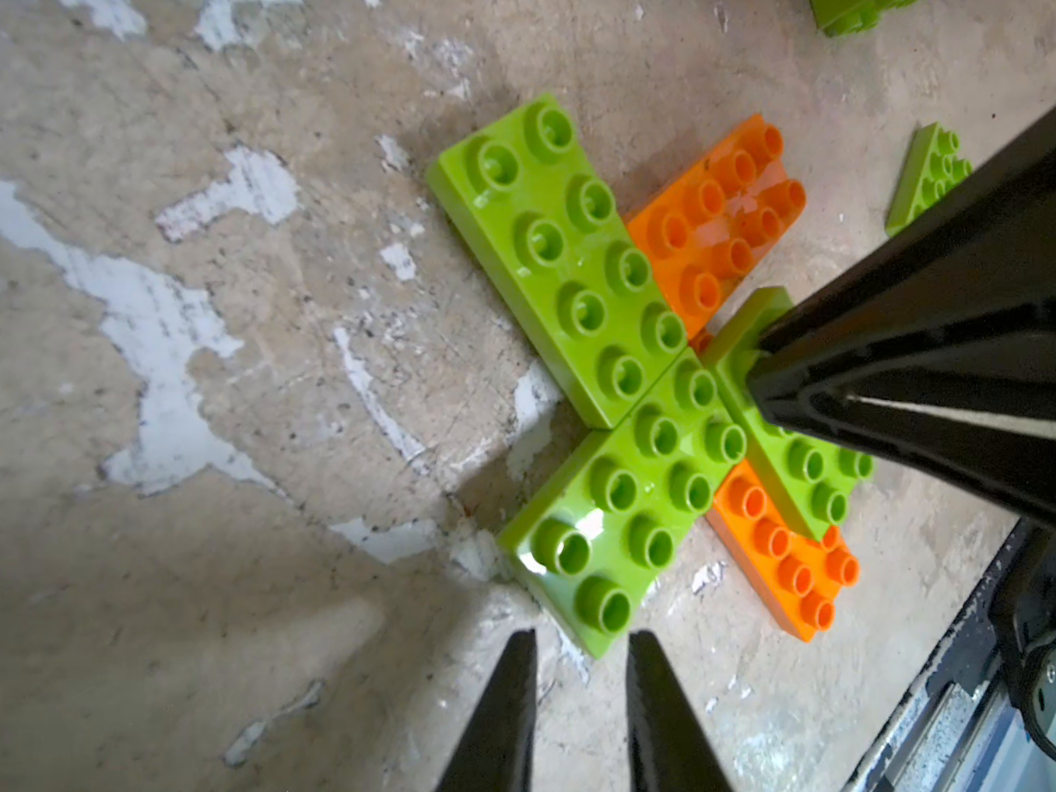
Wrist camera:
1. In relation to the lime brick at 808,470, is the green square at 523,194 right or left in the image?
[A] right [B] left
[B]
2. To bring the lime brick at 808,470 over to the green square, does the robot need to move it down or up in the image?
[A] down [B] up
[B]
